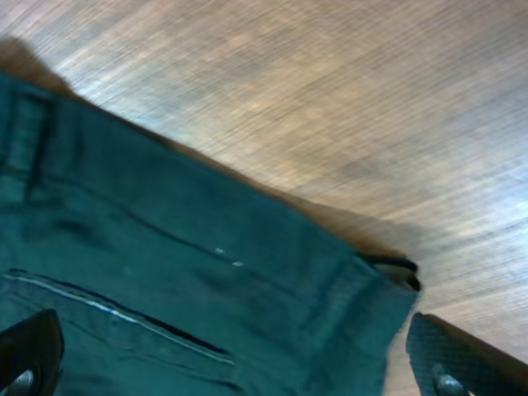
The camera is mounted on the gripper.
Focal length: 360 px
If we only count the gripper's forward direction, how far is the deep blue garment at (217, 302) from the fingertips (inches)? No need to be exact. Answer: about 3 in
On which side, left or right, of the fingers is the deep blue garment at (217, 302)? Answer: left
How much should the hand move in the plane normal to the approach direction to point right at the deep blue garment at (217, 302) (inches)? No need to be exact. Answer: 1 in left and 2 in down
